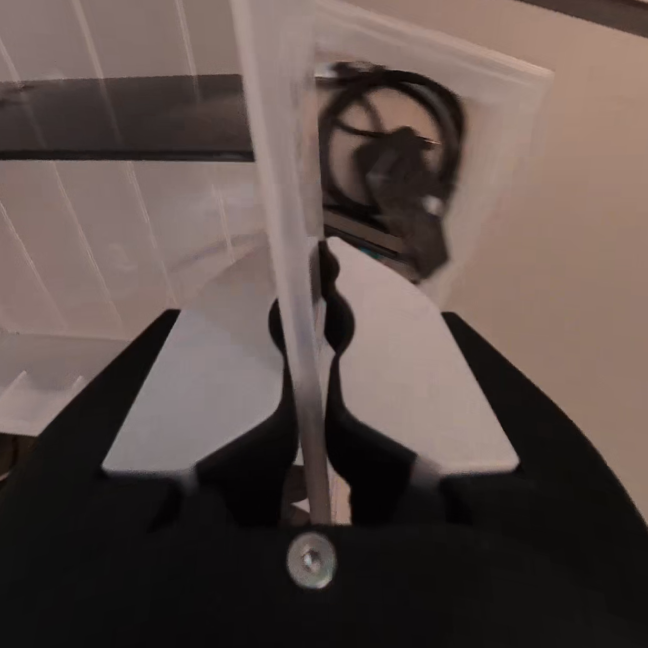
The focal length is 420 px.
Pixel (597, 243) lies at roughly 383 millimetres from the camera.
The range from the camera to pixel (336, 17) is 360 millimetres.
The distance between the lens and pixel (188, 63) is 135 millimetres.
The image puts pixel (382, 186) at a depth of 289 millimetres.
From the lens, pixel (191, 328) is about 91 millimetres away.
The estimated depth of pixel (357, 149) from the camera is 391 millimetres.
The distance between the lens and pixel (580, 363) is 423 millimetres.
Taking depth into account, pixel (191, 328) and pixel (597, 243) are 410 millimetres apart.
